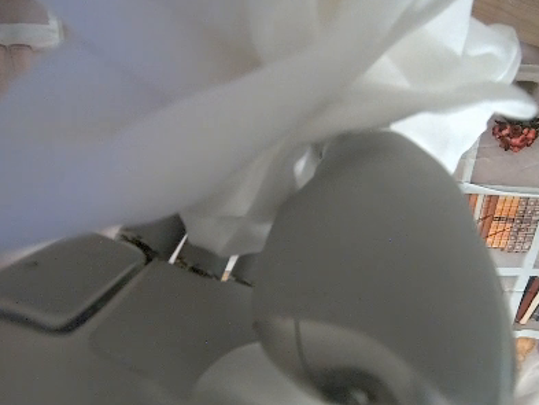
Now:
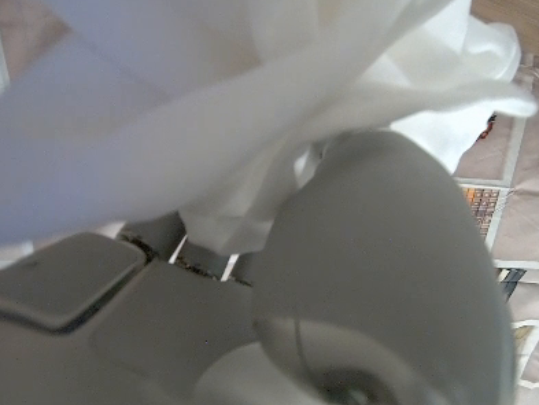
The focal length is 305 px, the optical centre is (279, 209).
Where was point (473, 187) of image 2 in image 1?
[518, 195]
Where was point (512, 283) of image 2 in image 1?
out of view
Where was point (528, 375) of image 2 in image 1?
out of view
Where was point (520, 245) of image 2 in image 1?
out of view
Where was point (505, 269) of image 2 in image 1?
out of view
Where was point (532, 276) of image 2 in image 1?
out of view
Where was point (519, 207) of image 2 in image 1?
out of view
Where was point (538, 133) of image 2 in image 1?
out of view
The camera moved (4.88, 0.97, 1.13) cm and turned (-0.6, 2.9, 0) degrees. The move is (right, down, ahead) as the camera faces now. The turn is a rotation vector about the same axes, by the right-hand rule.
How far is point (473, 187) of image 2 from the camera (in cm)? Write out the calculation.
Same point in image 1: (518, 195)
Lens distortion: small
Without the rotation = (518, 195) rotated by (0.6, -2.9, 0) degrees = (494, 192)
Shift in x = 494 - 473 = 21 px
Pixels from centre = 494 - 279 = 215 px
Depth = (focal length · move right - pixels from centre · move ahead) / shift = (305 · 4.88 - 215 · 1.13) / 21 = (1488.4 - 242.95) / 21 = 1245.45 / 21 = 59.3 cm
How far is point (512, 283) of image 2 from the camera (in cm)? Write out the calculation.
Same point in image 1: out of view, so can't triangulate
Depth ≈ 67.1 cm
